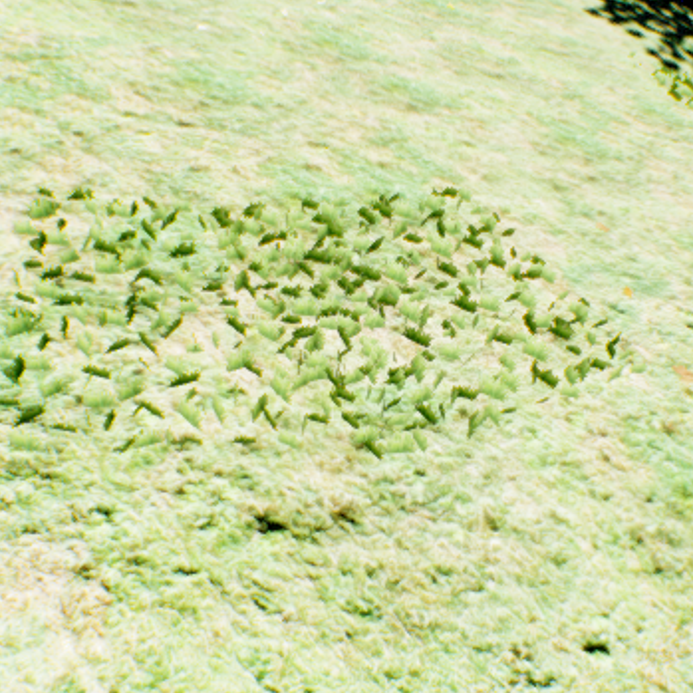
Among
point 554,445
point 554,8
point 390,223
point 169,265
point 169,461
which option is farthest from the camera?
point 554,8

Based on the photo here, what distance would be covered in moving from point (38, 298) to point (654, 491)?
2426mm

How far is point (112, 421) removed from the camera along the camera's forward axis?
212cm

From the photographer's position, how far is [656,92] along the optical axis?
5901 millimetres

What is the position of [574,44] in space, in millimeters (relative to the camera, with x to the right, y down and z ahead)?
(2396, -3156, 6338)

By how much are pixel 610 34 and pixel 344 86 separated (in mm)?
4507

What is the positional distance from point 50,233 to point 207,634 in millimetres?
1679

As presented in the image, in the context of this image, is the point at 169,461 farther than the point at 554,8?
No

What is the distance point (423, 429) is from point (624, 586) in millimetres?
858

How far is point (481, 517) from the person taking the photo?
2.15 metres

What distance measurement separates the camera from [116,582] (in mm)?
1790

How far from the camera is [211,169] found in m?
3.25

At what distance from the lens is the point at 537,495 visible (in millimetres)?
2264

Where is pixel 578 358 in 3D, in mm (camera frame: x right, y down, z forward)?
(1079, 51, 2845)

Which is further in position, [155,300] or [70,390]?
[155,300]

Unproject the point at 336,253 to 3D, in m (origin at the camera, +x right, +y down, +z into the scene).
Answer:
(-0.03, -0.45, 3.00)

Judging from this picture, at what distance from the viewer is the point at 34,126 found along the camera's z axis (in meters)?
3.18

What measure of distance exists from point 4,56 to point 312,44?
2.06 m

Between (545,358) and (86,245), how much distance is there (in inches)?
77.9

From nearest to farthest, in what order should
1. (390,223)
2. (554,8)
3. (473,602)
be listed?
(473,602) → (390,223) → (554,8)

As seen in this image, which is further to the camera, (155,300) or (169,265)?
(169,265)

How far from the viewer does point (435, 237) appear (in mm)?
3198

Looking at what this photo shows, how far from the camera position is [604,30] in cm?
708
